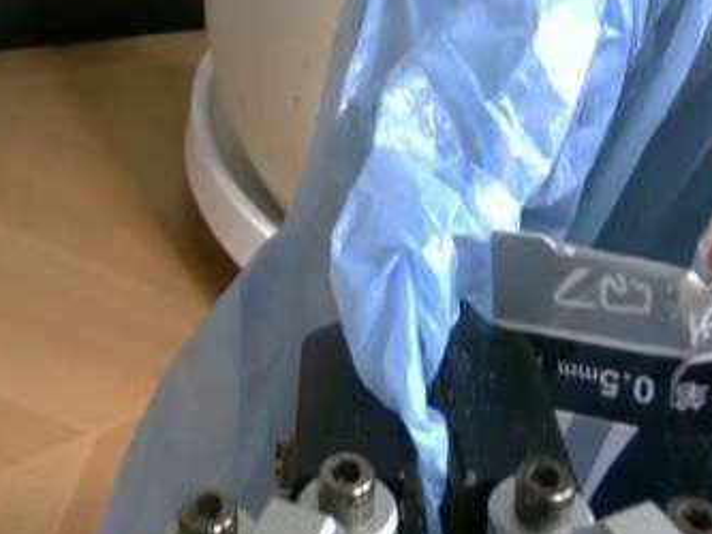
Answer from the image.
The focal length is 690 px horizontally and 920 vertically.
Query: How far is the light-blue bag at [524, 75] from where the picture was taken (metres)? Roughly is fine. Just the number.
Result: 0.12
Query: i need the depth for the surface at [571, 92]
In metres, please. Roughly is fine. Just the number.
Result: 0.13
Query: What distance separates the surface at [311, 430] from the camera (metres)? Roughly is fine. Just the number.
Result: 0.10
Query: Could you estimate how far the surface at [450, 41] is from the camera (metres)? Roughly is fine. Just the number.
Result: 0.12
Query: Range to the surface at [313, 492] (metres)? Roughly is fine. Just the number.
Result: 0.09
